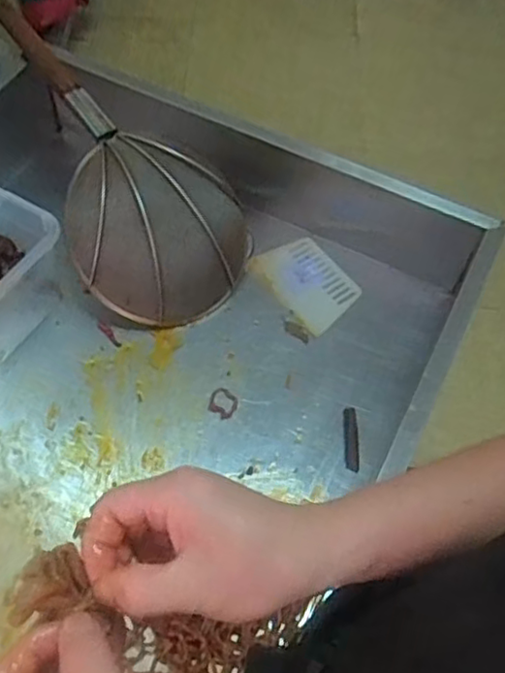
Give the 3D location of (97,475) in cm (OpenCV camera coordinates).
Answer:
(-20.0, 18.0, 84.0)

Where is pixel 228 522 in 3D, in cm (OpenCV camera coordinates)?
(-1.2, 8.9, 31.2)

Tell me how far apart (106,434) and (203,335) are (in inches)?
7.94

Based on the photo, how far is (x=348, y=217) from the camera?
3.511 ft

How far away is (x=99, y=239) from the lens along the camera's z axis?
2.942 ft

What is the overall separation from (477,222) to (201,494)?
68.4 cm

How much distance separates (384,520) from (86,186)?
2.276 feet

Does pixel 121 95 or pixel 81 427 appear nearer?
pixel 81 427

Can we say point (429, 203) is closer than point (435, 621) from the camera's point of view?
No

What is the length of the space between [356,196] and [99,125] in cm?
40.4

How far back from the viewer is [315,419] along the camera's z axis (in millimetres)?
897

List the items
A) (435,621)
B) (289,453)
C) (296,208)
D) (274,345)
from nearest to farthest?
(435,621), (289,453), (274,345), (296,208)

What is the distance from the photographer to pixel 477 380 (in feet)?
5.07

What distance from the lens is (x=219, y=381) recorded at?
92.7 centimetres

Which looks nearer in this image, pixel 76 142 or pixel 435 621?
pixel 435 621

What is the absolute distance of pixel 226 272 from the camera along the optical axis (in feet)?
3.19

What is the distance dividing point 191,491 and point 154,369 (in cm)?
62.3

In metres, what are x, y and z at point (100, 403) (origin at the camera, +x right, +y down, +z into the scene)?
(-0.209, 0.094, 0.903)

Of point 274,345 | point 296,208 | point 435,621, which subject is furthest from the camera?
point 296,208

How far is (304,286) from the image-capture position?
101.3cm

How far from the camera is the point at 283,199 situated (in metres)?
1.09

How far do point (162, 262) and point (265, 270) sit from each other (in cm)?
17.8

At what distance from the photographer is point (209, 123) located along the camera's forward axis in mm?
1043
